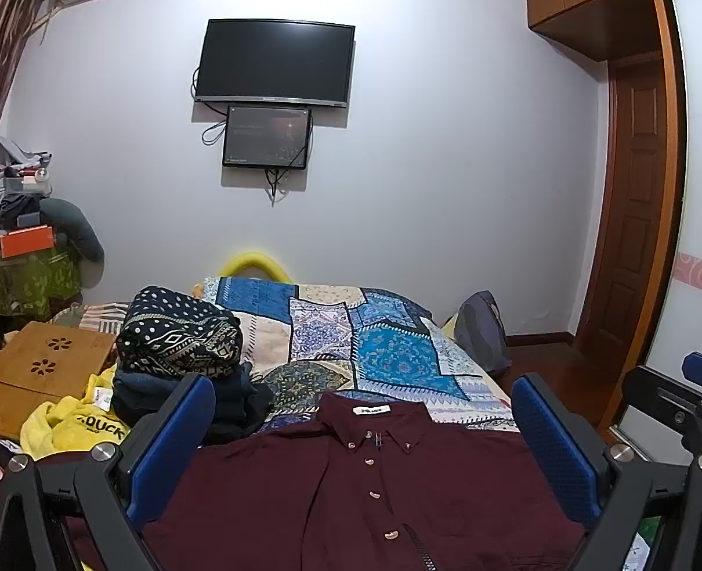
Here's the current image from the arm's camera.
Question: Locate the patchwork bedspread with one point. Format: JSON
Answer: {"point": [390, 348]}

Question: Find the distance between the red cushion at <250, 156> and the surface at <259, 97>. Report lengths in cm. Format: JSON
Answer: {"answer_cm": null}

Question: Point to a dark maroon button-up jacket, then give the depth in cm. Format: JSON
Answer: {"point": [362, 505], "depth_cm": 33.2}

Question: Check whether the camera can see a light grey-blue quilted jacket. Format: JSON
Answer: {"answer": false}

